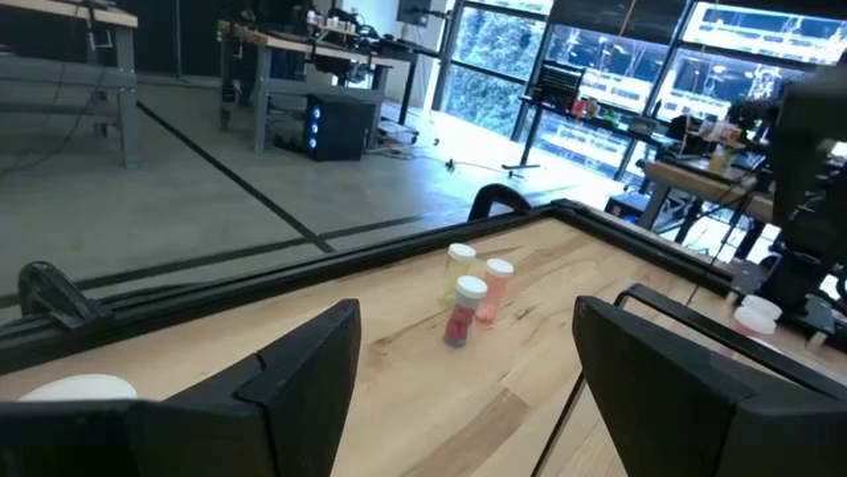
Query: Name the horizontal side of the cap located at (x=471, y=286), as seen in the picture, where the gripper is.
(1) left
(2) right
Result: 1
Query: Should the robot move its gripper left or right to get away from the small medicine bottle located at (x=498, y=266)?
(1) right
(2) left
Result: 2
